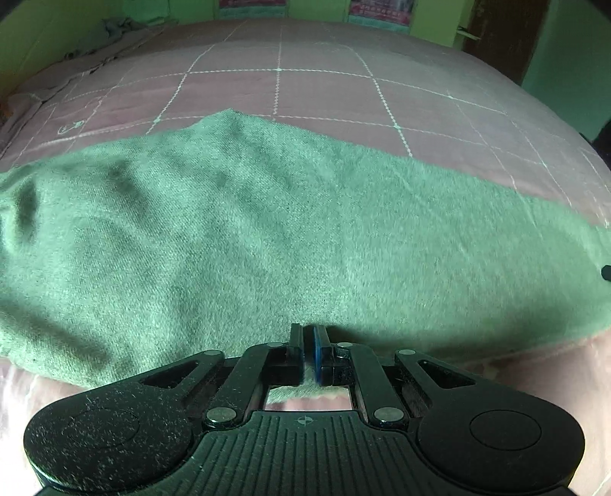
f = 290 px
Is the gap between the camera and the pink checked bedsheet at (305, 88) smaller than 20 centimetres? No.
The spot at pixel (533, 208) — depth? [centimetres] 24.3
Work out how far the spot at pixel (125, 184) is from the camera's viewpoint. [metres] 0.200
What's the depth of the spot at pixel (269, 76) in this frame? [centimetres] 37.0
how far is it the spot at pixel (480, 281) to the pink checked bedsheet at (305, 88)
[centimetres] 33.8
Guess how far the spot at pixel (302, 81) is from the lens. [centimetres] 36.5
